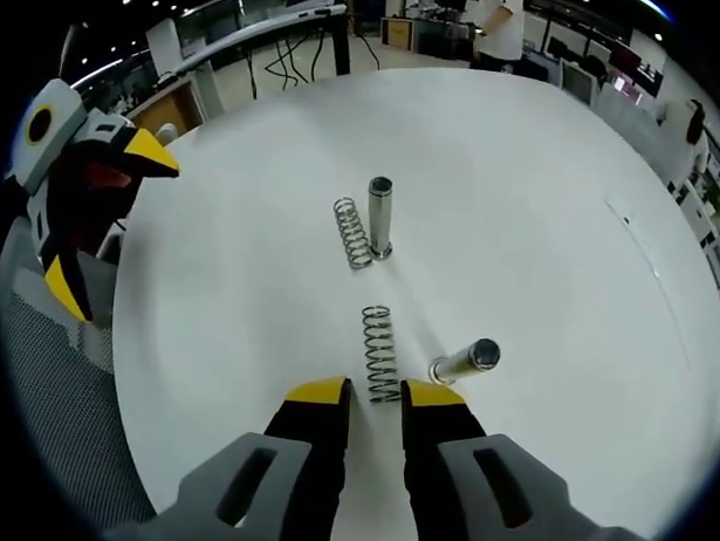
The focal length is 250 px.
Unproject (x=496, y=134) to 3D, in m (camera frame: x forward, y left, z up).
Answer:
(0.245, -0.172, 0.175)

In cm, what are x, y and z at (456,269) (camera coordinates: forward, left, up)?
(15.5, -6.3, 0.0)

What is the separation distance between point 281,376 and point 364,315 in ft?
0.200

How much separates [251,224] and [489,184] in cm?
21.1

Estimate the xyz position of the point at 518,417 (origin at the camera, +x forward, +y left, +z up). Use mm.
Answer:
(105, -92, -87)

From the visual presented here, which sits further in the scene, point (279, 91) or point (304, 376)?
point (279, 91)

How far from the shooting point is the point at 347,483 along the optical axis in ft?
0.316

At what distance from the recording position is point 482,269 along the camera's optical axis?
0.154 m

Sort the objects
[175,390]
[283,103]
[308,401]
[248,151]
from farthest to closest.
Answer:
[283,103], [248,151], [175,390], [308,401]

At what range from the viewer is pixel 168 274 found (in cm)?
16.7

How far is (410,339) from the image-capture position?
0.135 metres

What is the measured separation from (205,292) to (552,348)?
0.246 m

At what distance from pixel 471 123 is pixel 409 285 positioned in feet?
0.823

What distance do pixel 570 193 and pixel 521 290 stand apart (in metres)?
0.168

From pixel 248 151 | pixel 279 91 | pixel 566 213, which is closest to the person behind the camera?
pixel 566 213

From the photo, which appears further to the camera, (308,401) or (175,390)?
(175,390)

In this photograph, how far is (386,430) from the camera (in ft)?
0.365

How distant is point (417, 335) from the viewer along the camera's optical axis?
0.136 meters

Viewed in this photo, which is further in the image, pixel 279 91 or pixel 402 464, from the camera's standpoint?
pixel 279 91

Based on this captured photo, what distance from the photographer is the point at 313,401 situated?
8.5cm

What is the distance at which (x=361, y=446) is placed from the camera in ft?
0.352

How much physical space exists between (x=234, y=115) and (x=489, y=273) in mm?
427

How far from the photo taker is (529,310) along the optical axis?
137 mm
